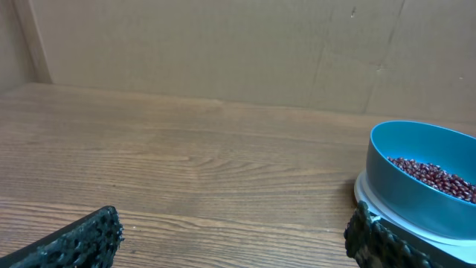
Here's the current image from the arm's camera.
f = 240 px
> Next target the white scale at (x=460, y=249): what gripper-frame move gets the fingertips there? Round it.
9 in to the right; 6 in down; 4 in forward
> The blue bowl at (x=425, y=142) right of the gripper?
Yes
> How far is it, along the gripper's heading, from the fingertips to the blue bowl at (x=425, y=142)? Round it.
Roughly 9 in
